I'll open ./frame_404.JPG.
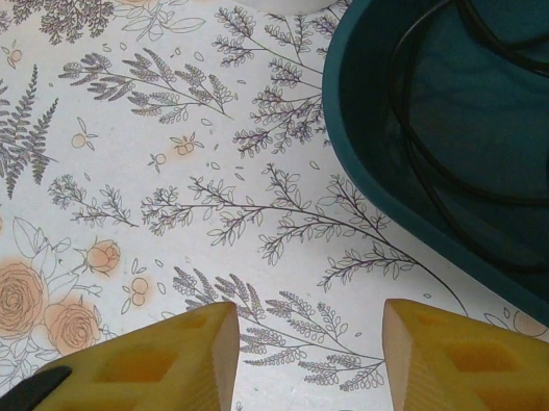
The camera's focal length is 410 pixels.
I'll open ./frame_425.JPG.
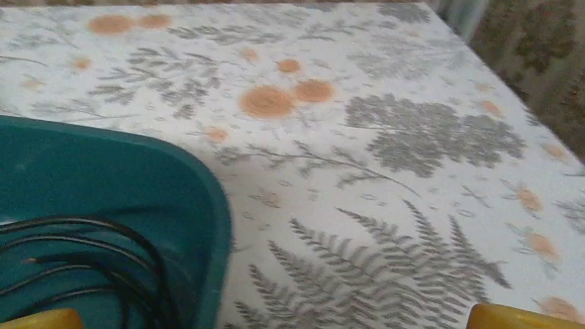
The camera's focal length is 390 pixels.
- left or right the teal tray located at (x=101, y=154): Left.
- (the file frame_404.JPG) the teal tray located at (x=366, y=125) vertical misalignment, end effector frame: 0.016 metres up.
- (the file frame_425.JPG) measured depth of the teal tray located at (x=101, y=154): 0.166 metres.
